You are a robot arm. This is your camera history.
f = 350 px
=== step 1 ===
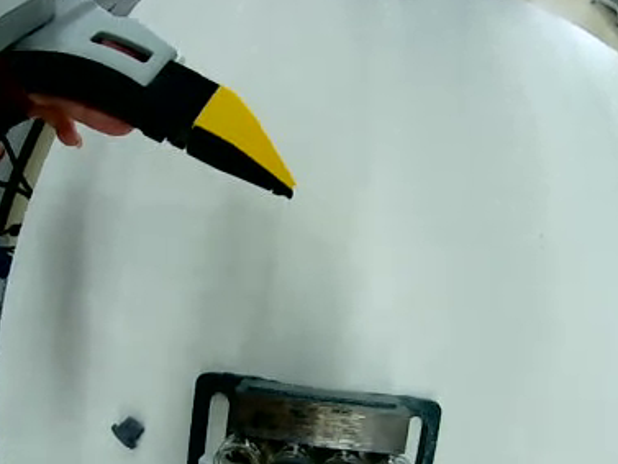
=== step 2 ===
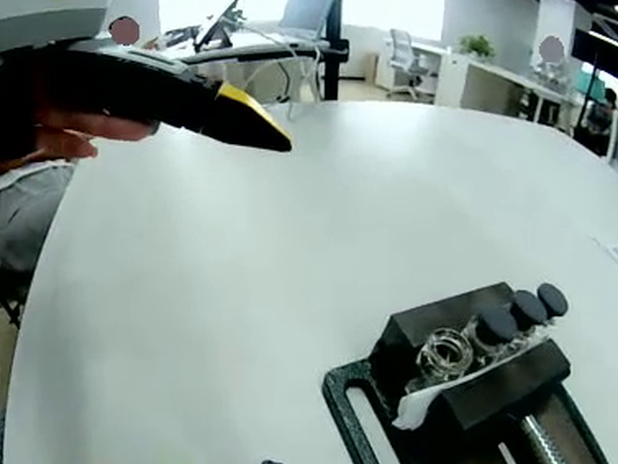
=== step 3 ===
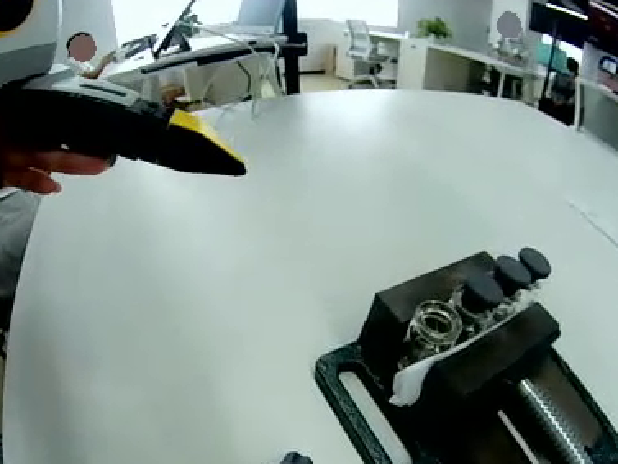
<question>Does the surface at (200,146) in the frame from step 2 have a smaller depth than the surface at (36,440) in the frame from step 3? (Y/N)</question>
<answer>N</answer>
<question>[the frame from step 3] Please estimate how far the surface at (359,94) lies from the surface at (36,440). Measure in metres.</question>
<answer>0.675 m</answer>
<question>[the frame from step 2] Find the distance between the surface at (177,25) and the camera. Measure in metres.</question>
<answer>3.330 m</answer>
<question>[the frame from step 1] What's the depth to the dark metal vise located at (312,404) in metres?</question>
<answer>0.131 m</answer>
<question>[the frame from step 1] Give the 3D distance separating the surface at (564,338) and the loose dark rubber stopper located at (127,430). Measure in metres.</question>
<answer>0.287 m</answer>
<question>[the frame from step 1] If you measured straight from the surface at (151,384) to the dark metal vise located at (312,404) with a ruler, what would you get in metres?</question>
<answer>0.104 m</answer>
